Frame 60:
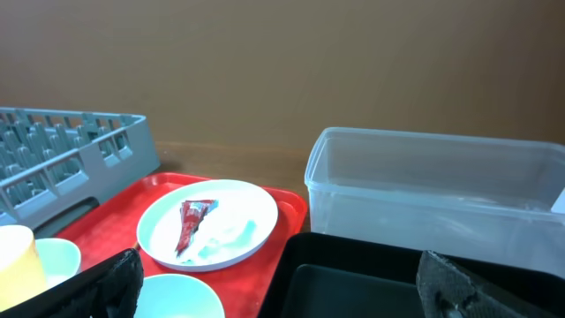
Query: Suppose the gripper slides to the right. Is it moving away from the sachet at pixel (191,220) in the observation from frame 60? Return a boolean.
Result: True
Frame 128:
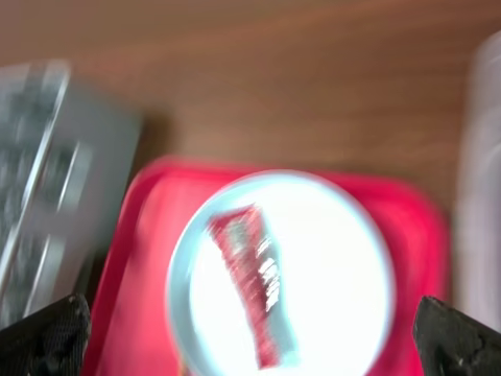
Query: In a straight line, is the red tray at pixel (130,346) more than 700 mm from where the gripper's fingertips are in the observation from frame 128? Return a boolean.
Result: False
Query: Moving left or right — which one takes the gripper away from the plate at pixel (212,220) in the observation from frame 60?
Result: Right.
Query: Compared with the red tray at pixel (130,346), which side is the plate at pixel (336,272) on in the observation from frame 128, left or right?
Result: Right.
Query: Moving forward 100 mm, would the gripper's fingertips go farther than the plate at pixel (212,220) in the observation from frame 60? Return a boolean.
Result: False
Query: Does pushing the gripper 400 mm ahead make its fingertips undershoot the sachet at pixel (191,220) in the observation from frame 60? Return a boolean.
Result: False
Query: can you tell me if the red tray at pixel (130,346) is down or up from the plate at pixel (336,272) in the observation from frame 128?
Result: Down.
